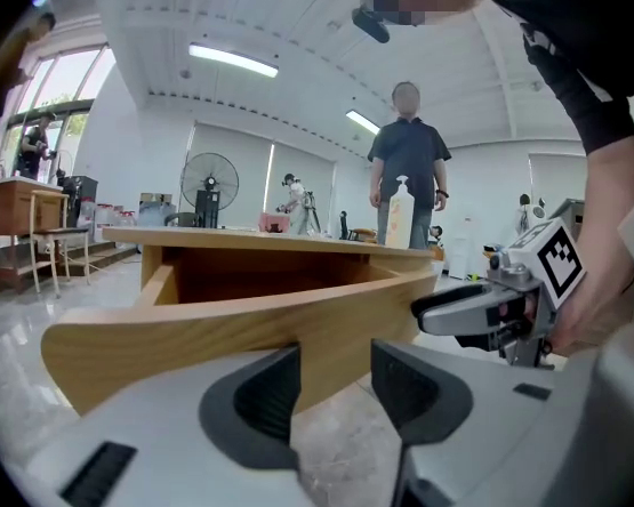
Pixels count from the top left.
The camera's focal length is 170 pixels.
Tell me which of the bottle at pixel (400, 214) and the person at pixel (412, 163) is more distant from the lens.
Looks like the person.
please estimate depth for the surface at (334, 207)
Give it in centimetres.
The surface at (334, 207) sits about 446 cm away.
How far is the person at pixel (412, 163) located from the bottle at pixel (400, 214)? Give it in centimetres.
~53 cm
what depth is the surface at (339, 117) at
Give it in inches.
It's about 112 in away.
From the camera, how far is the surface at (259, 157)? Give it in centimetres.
Roughly 343 cm.
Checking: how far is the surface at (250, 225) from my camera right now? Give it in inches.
Roughly 142 in from the viewpoint.
